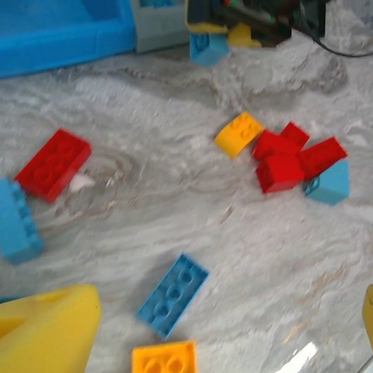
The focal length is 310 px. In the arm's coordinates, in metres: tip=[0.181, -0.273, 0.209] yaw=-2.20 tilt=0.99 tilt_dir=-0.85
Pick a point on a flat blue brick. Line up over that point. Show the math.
Flat blue brick: pixel (173, 295)
Spot straight below the gripper: (162, 334)
Gap right in the image ≈ 0.006 m
Gap up in the image ≈ 0.029 m
Image right, in the arm's axes = (cos(yaw), sin(yaw)) = (cos(-2.20), sin(-2.20)) = (-0.589, -0.808)
Image up, in the arm's axes = (-sin(yaw), cos(yaw)) = (0.808, -0.589)
Move = gap right × image right + gap up × image up = 0.006 × (-0.589, -0.808) + 0.029 × (0.808, -0.589) = (0.020, -0.022) m
New position = tip + move = (0.181, -0.273) + (0.020, -0.022) = (0.201, -0.295) m
Distance to move = √(0.020² + (-0.022)²) = 0.030 m
Lined up already (within 0.02 m)? 0.030 ≥ 0.02, so no
